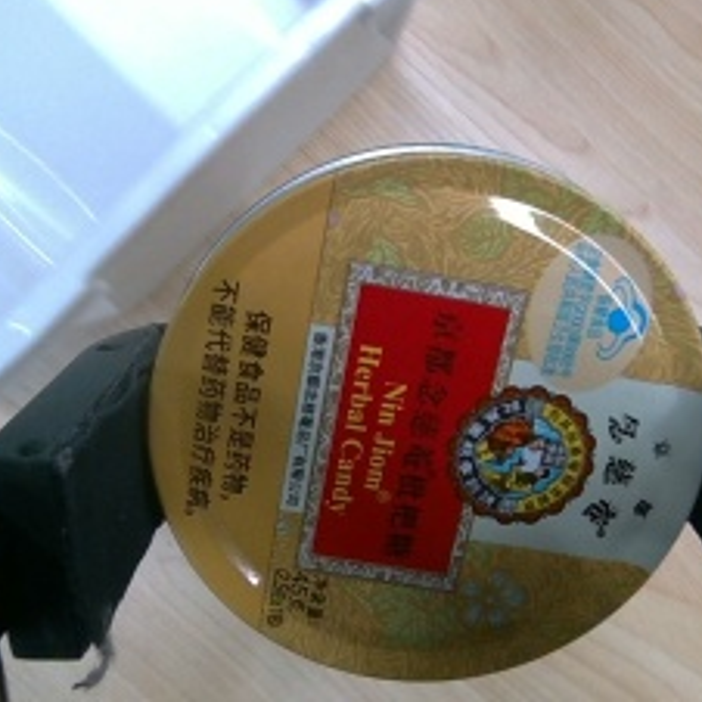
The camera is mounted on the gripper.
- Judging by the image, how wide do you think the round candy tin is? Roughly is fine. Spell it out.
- Seven centimetres.
